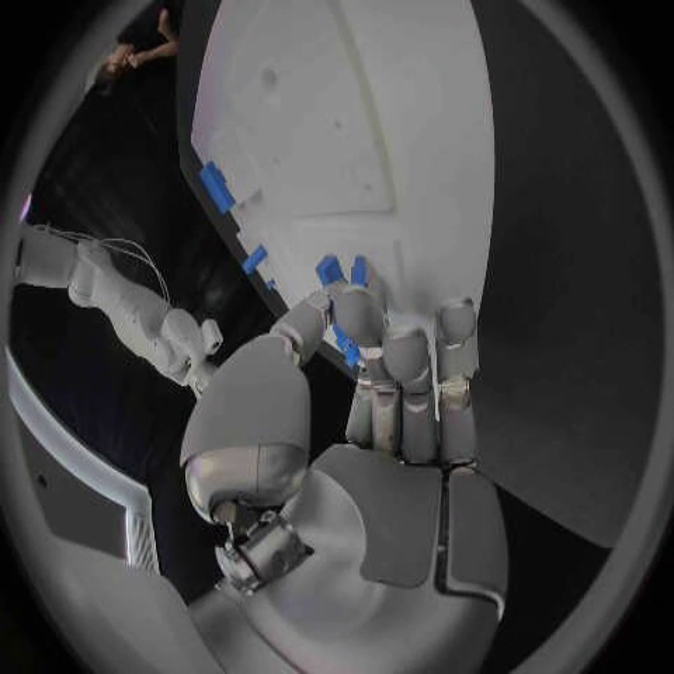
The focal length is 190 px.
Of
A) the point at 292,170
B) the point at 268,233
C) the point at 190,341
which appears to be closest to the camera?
the point at 292,170

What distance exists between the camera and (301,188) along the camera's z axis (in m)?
0.124

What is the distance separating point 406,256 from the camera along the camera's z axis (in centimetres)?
11.2

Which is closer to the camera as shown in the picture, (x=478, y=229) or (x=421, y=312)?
(x=478, y=229)

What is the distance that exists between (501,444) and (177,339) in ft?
1.904

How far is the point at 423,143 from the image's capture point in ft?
0.205

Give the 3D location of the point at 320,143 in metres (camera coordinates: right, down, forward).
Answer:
(-0.011, -0.087, 0.087)

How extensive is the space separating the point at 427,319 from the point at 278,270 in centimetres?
22.8

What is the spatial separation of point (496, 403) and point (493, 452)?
112 mm

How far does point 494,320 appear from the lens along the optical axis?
0.099 meters

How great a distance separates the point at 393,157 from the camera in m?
0.076

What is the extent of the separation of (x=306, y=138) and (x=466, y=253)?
0.104m

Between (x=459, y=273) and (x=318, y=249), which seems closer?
(x=459, y=273)

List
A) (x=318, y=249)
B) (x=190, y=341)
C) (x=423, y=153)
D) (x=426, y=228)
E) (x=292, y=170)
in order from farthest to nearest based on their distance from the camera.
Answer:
(x=190, y=341)
(x=318, y=249)
(x=292, y=170)
(x=426, y=228)
(x=423, y=153)

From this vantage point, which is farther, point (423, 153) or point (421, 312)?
point (421, 312)

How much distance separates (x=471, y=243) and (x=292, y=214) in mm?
140

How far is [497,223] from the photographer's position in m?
0.065

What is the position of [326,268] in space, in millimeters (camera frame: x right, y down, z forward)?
(-11, -43, 147)

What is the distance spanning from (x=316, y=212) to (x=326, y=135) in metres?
0.053

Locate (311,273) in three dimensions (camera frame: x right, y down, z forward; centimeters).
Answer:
(-3.4, -6.1, 22.0)

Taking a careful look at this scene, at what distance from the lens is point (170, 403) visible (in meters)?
0.923

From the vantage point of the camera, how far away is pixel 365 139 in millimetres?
71

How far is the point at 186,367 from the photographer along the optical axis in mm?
369
